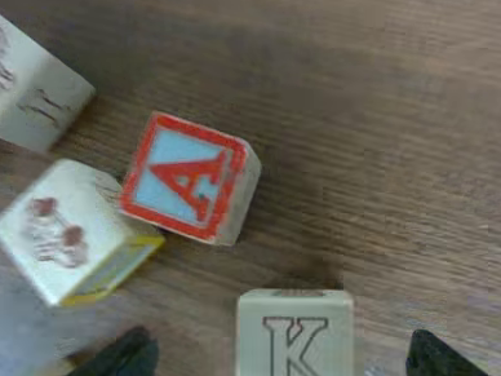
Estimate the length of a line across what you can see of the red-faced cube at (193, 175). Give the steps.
Physical size ≈ 3.1 cm
Edges: (174, 230), (210, 128)
Size in pixels = √((210 − 174)² + (230 − 128)²) = 108 px
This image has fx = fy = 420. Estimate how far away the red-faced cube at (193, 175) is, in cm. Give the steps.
Distance = focal length × physical size ÷ size in pixels = 420 × 3.1 ÷ 108 = 12.1 cm
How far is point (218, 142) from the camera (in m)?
0.121
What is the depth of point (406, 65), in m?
0.153
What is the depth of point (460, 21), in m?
0.153
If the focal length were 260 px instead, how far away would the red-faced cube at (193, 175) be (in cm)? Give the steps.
Distance = focal length × physical size ÷ size in pixels = 260 × 3.1 ÷ 108 = 7.5 cm
